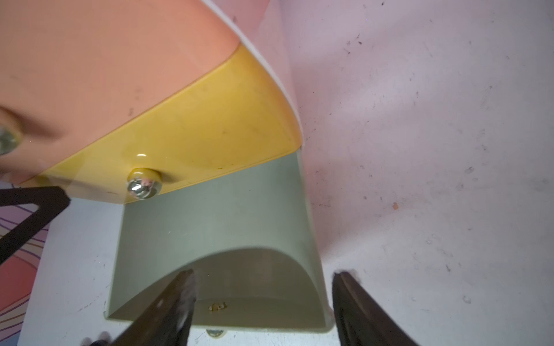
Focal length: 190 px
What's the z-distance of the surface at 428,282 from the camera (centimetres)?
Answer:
It's 16.3 cm away.
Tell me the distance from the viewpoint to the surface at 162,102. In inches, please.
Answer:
The surface at 162,102 sits about 3.4 in away.
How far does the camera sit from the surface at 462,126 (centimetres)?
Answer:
Maybe 18.0 cm.
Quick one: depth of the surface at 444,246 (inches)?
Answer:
About 6.5 in.
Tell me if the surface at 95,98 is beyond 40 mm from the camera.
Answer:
Yes
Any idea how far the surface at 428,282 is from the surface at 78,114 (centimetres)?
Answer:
approx 26.0 cm
